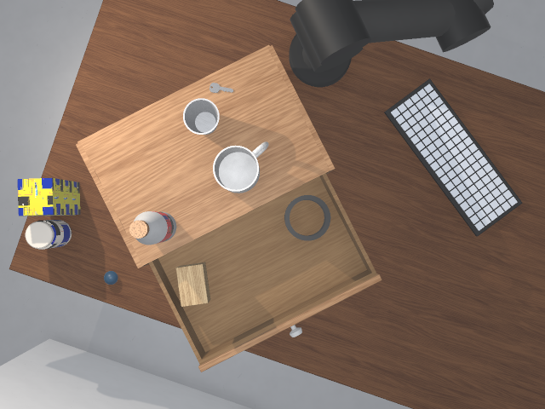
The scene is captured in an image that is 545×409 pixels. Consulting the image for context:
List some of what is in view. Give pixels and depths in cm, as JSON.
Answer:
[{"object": "keyboard", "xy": [453, 158], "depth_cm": 154.7}]

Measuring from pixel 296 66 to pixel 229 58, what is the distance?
0.162 metres

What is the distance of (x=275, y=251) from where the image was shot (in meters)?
1.438

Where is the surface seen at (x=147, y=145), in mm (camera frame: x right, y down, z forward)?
(-249, -118, 1339)

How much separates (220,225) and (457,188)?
22.62 inches

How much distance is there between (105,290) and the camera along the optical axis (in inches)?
61.23

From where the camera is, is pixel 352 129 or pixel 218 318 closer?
pixel 218 318

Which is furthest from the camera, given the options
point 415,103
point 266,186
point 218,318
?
point 415,103

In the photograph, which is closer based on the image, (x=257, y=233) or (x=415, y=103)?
(x=257, y=233)

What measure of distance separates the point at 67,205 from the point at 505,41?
149.1 centimetres

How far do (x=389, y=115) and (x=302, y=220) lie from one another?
0.333m

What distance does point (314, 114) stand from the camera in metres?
1.562

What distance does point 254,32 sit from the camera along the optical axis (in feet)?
5.135

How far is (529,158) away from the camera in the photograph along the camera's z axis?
1.561m

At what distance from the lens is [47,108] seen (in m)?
2.167

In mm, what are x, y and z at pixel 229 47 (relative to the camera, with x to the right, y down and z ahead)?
(-100, -366, 1564)

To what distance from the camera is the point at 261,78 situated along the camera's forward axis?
1341 millimetres

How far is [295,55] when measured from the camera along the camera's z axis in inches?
60.20
